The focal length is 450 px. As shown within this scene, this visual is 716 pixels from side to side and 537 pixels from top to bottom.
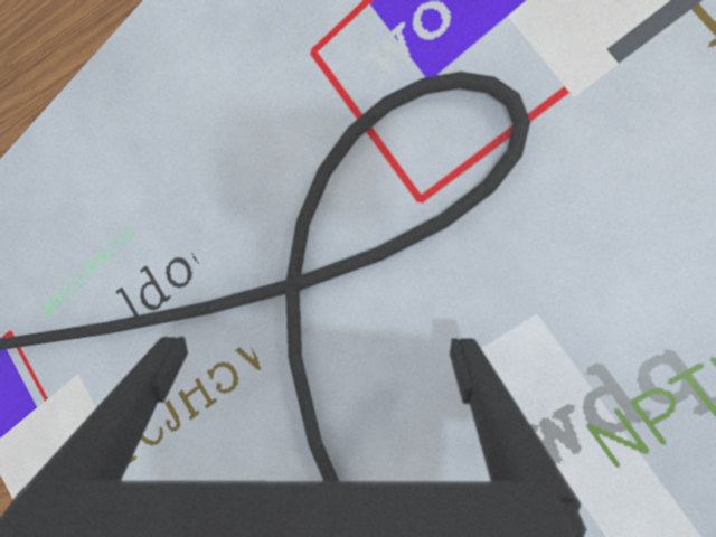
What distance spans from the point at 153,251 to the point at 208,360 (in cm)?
5.1

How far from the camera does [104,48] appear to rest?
0.188m

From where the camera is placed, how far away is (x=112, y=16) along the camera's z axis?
0.189 meters

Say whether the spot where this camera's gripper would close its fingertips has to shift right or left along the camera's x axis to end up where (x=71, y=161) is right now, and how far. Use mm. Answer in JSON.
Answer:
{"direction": "left", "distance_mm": 115}

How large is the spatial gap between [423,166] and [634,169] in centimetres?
6.3

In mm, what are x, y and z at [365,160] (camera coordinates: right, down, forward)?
(3, -38, 157)

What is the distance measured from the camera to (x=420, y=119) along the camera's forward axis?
0.151 metres

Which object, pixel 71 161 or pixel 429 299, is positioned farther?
pixel 71 161

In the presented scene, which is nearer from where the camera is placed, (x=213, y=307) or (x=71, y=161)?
(x=213, y=307)

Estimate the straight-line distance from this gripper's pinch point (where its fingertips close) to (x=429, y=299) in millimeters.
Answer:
44

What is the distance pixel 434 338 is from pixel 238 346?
76 mm

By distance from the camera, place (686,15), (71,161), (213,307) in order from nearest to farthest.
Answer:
(686,15), (213,307), (71,161)

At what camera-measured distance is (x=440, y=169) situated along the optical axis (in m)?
0.149

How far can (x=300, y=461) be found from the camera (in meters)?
0.168

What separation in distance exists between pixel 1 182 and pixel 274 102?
143mm

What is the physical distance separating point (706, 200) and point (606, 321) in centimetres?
4.4

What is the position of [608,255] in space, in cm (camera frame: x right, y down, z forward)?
(7.6, -0.4, 13.6)

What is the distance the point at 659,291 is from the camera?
5.20 inches

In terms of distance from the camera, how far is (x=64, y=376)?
0.200 metres

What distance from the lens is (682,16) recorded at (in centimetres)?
12.8

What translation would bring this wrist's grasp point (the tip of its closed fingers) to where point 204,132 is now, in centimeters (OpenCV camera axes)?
(-4.9, -7.6, 4.6)

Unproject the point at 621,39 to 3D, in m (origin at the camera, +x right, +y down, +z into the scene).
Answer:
(0.079, -0.068, 0.133)

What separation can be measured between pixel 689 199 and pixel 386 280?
0.093m

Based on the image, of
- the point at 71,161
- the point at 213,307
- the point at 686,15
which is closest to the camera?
the point at 686,15

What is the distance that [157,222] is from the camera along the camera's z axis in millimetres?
183
